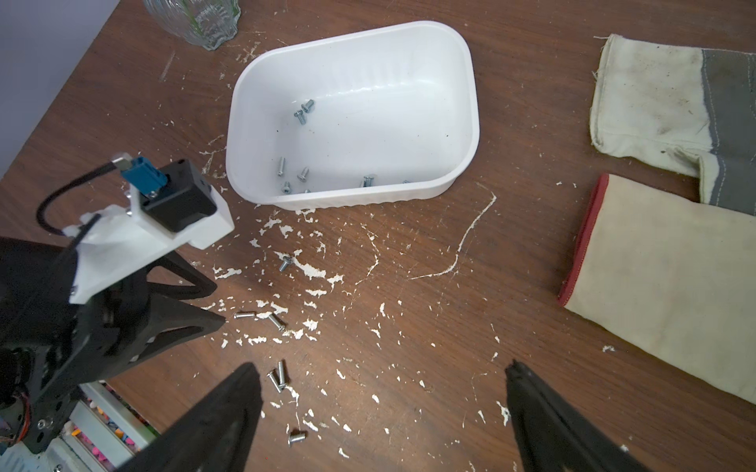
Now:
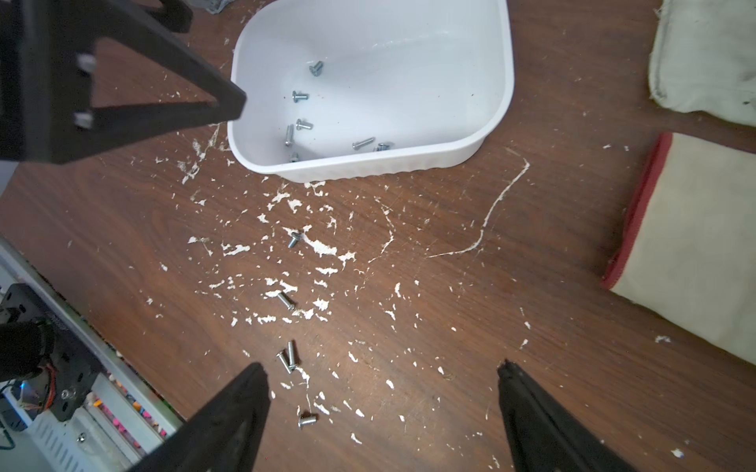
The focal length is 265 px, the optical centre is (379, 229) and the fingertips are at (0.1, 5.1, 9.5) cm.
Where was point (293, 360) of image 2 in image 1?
[283, 380]
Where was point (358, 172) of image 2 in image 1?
[346, 202]
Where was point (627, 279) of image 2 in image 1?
[577, 297]
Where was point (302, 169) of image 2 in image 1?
[294, 200]
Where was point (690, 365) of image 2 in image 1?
[631, 370]
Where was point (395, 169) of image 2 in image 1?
[380, 200]
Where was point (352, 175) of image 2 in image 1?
[341, 204]
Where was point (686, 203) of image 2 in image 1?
[621, 232]
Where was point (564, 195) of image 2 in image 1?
[525, 224]
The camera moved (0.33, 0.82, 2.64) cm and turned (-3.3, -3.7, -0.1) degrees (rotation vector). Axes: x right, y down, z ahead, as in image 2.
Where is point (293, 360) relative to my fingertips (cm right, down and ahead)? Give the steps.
In image 1: (283, 380)
Lens distortion: small
Corrected for the turn = (283, 380) rotated by (3.3, 3.7, 0.1) degrees = (304, 357)
Shift in x = 304 − 293 = 11 px
Pixels from centre = 304 − 379 = -75 px
Depth = (focal length × move right − pixels from centre × move ahead) / shift = (265 × 0.33 − (-75) × 2.64) / 11 = (87.45 − (-198)) / 11 = 285.45 / 11 = 25.9 cm
Right of the camera ≈ -8.5 cm
Down from the camera ≈ 12.1 cm
Offset = (right, down, depth) − fingertips = (-8.5, 12.1, 25.9) − (0.1, 5.1, 9.5) = (-8.6, 7.0, 16.4) cm
Would closing now pinch that exact spot? no
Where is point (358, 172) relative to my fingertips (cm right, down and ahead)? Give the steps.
In image 1: (346, 202)
Lens distortion: small, but non-square pixels can throw off triangulation
Depth by eye ≈ 25.0 cm
Right of the camera ≈ -2.0 cm
Down from the camera ≈ -5.0 cm
Offset = (right, down, depth) − fingertips = (-2.0, -5.0, 25.0) − (0.1, 5.1, 9.5) = (-2.1, -10.1, 15.5) cm
Would closing now pinch that exact spot? no
